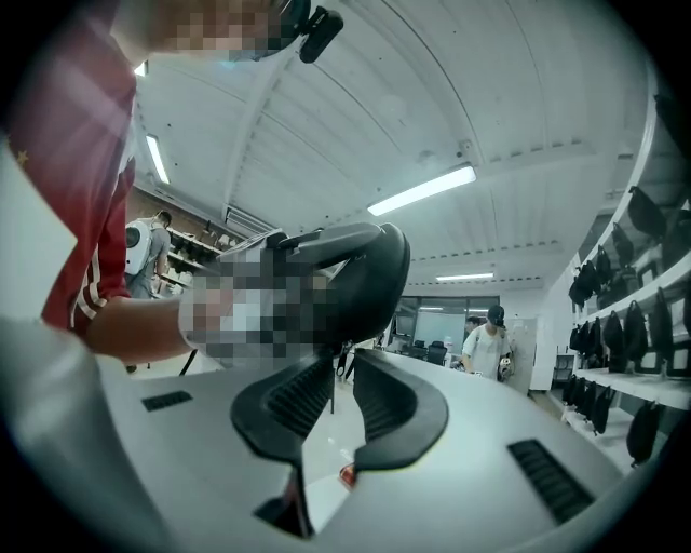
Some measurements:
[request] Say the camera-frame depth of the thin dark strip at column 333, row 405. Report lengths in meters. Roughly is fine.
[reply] 1.74 meters
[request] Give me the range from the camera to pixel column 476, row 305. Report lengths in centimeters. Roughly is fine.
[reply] 370 centimeters
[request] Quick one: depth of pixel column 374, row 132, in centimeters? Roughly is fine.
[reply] 130 centimeters
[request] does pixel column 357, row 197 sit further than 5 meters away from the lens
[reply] nope
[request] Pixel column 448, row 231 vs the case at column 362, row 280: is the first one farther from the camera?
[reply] yep
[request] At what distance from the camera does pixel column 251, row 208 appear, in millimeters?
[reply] 3085 millimeters
